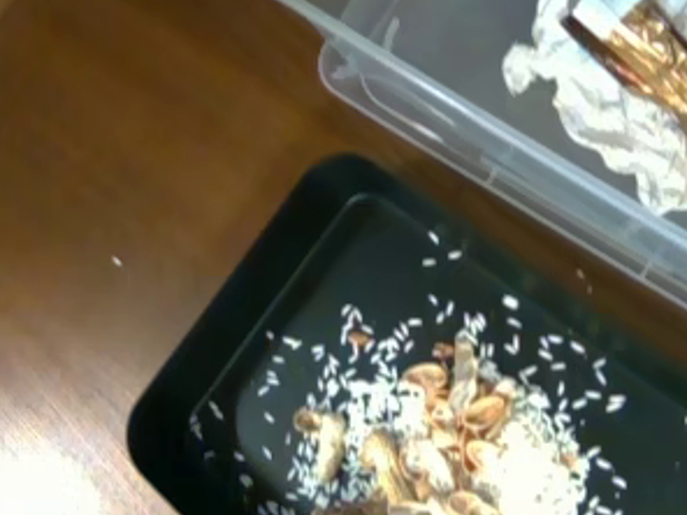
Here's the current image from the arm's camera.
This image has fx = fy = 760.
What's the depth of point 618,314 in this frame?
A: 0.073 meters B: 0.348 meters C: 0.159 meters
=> B
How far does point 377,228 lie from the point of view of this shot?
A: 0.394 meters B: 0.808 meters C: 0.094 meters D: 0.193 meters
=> A
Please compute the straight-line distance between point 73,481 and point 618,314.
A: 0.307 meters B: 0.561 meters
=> A
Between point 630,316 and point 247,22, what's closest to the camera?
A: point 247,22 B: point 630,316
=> B
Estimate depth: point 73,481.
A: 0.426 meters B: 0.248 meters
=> A
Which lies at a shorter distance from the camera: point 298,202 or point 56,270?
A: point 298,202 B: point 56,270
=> A
